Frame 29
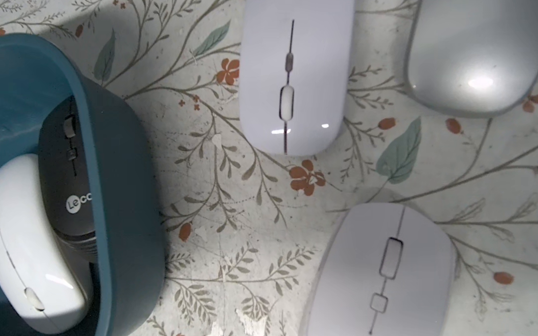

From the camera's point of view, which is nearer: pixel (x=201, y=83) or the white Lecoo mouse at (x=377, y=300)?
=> The white Lecoo mouse at (x=377, y=300), it seems.
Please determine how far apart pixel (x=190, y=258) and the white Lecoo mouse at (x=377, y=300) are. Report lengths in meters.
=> Close to 0.112 meters.
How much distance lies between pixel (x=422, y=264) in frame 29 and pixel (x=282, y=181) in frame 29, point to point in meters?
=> Just about 0.082 meters.
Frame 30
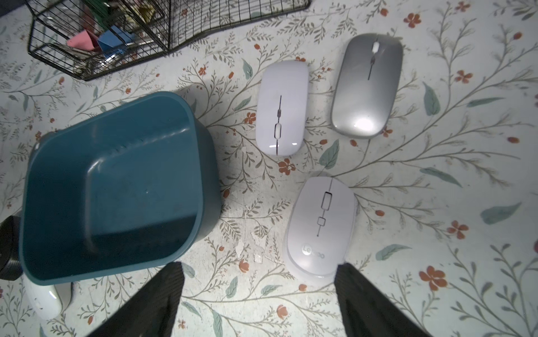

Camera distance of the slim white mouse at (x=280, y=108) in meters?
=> 0.212 meters or so.
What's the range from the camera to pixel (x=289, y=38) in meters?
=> Close to 0.254 meters.
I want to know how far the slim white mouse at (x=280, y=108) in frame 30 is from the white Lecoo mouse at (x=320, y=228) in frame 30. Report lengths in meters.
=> I'd say 0.124 meters.
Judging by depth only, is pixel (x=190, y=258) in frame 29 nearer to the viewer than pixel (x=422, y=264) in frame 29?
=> No.
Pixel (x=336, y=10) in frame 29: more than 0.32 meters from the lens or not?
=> No.
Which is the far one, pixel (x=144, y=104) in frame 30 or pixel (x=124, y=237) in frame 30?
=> Pixel (x=124, y=237) in frame 30 sits farther back.
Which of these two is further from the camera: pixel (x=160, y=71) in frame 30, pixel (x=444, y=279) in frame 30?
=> Farther: pixel (x=160, y=71) in frame 30
